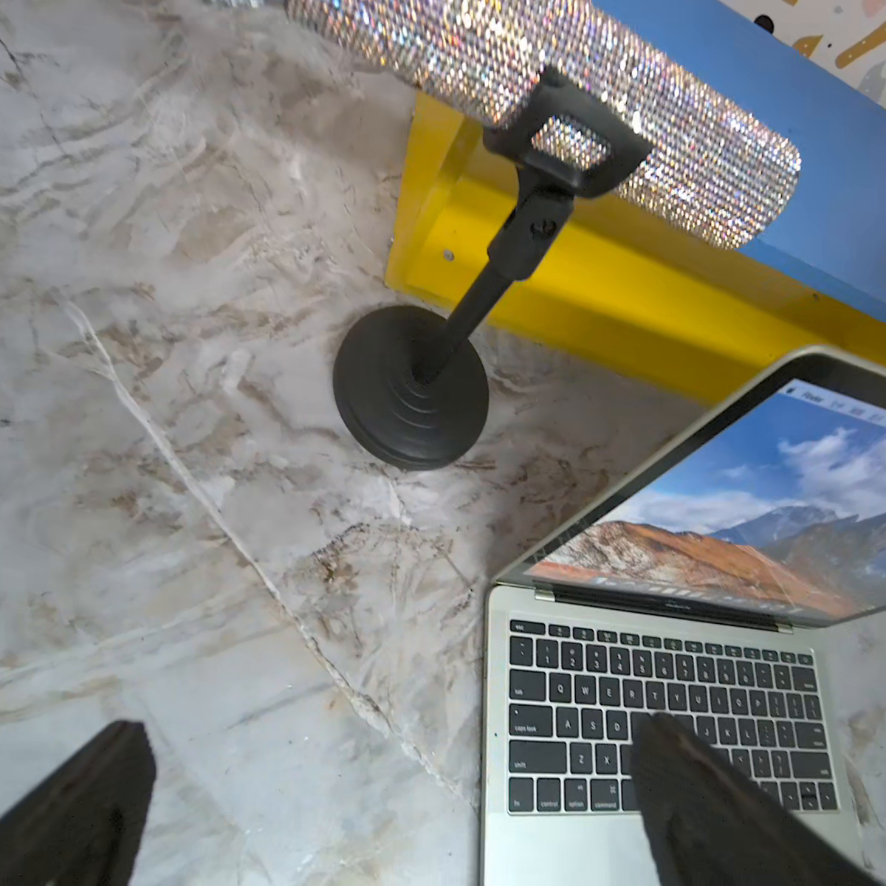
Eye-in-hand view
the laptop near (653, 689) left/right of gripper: right
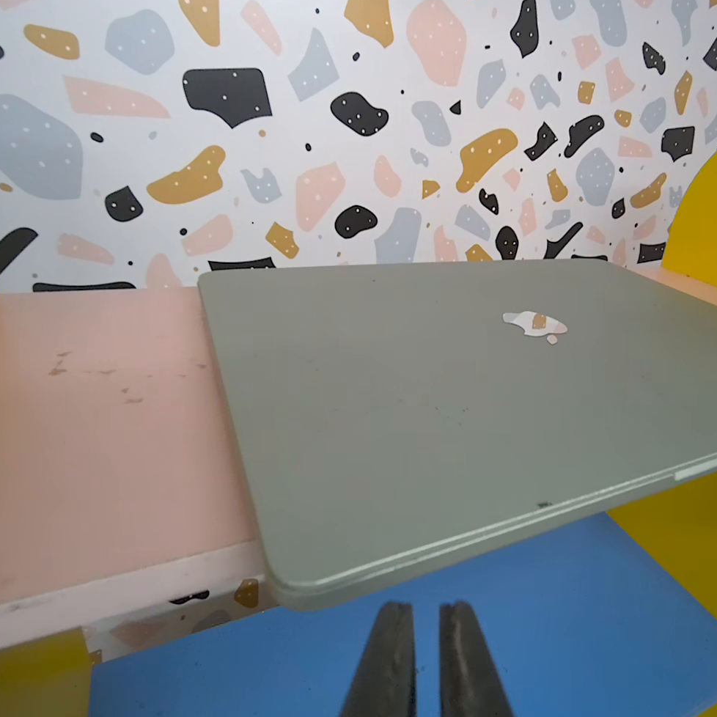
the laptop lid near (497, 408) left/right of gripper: right
